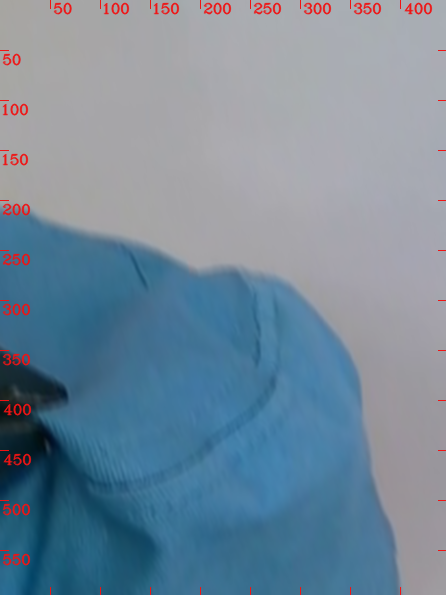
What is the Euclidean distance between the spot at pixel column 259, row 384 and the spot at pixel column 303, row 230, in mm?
About 273 mm, straight-line.
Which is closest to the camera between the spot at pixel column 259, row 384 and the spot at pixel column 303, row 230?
The spot at pixel column 259, row 384 is in front.
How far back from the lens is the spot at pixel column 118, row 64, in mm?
The camera is 471 mm from the spot at pixel column 118, row 64.
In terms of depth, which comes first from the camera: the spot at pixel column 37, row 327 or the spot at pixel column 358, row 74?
the spot at pixel column 37, row 327
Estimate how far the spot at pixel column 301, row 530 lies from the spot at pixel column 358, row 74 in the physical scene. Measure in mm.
They're about 267 mm apart.
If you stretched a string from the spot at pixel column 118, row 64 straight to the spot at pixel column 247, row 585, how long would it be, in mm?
About 364 mm apart.
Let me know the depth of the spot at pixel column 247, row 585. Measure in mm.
162 mm.
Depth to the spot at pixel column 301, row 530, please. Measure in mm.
Approximately 165 mm.
